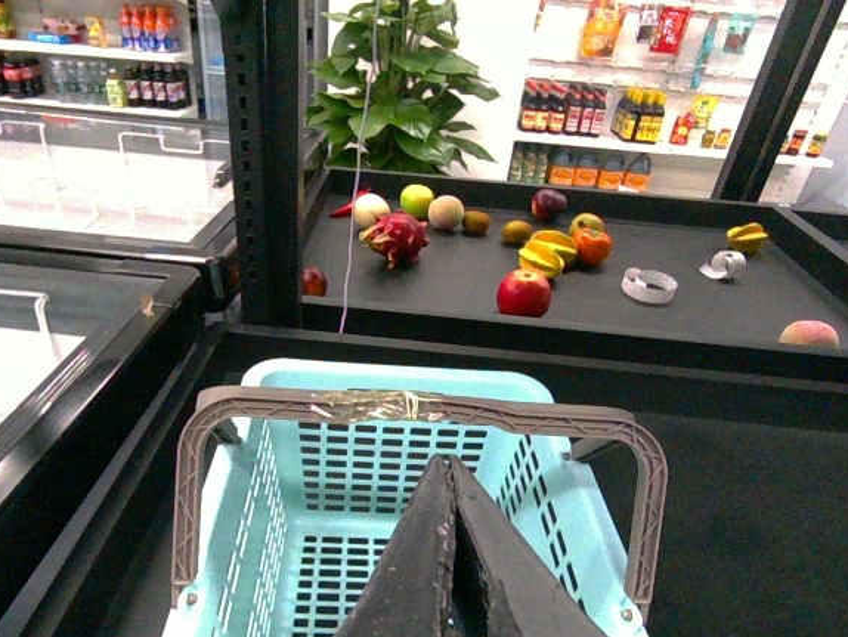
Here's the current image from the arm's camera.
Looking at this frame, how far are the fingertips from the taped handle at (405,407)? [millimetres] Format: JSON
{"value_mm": 236}
